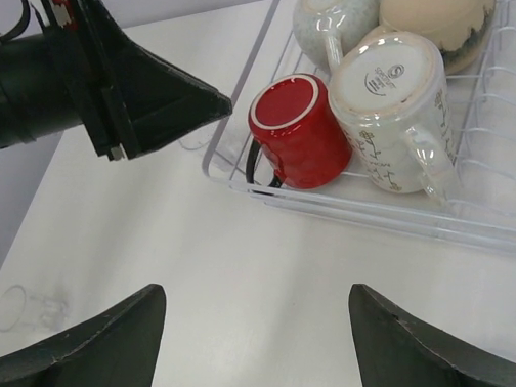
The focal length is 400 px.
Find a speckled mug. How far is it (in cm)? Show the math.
Position in the image: (333, 18)
Opposite edges: (294, 30), (370, 30)
Span in the image = 370 - 294 = 76 px
True span: about 8.0 cm
Depth = focal length * true span / span in the image = 400 * 8.0 / 76 = 42.1 cm
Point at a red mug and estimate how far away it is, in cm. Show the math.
Position in the image: (301, 139)
Opposite edges: (297, 187), (303, 74)
Span in the image = sqrt((303 - 297)^2 + (187 - 74)^2) = 113 px
True span: about 11.2 cm
Depth = focal length * true span / span in the image = 400 * 11.2 / 113 = 39.6 cm
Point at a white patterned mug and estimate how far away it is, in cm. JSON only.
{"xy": [387, 86], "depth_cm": 29.6}
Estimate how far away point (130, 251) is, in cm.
56.7
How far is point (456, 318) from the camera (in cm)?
34.6
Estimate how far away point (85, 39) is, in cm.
22.1
